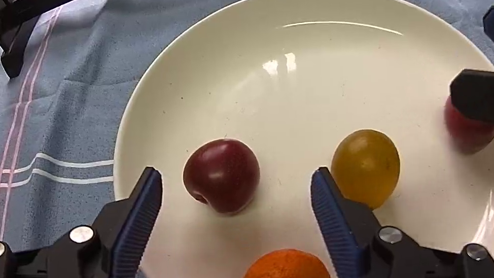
Which way should the wrist shift in the image, right or left, to go from hovering above the dark red plum to hovering above the yellow fruit at (x=365, y=168)?
right
Once the photo is flipped left to right, which side of the frame holds the white plate at (x=342, y=47), left or right?
left
A vertical line sweeps across the photo from left to right. Which does it reach last, the dark red plum or the yellow fruit at (x=365, y=168)?
the yellow fruit
Which side of the frame, left or right, holds the white plate at (x=342, y=47)?
right
